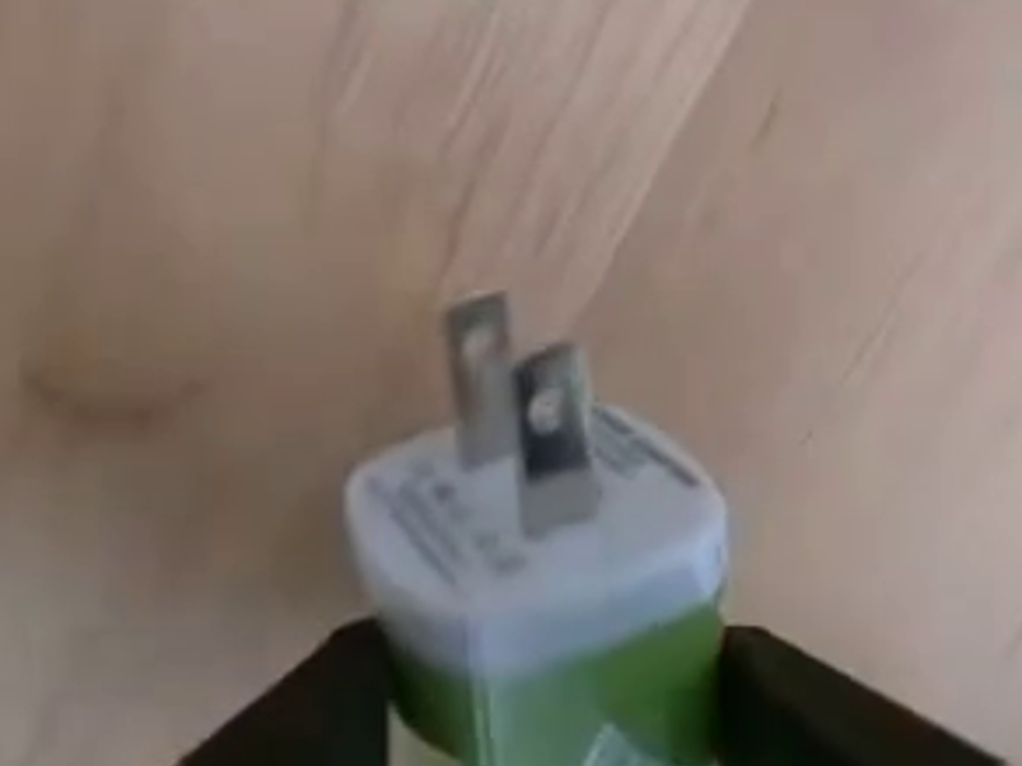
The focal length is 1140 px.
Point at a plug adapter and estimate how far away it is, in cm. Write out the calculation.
Position in the image: (537, 648)
Endpoints: (384, 624), (727, 526)
Span in pixels = √((727 − 384)² + (624 − 526)²) = 357 px
True span ≈ 2.9 cm
Depth = focal length × true span ÷ span in pixels = 1140 × 2.9 ÷ 357 = 9.3 cm
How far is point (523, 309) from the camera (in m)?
0.107
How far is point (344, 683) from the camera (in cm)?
9.0
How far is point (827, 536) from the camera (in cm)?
13.7
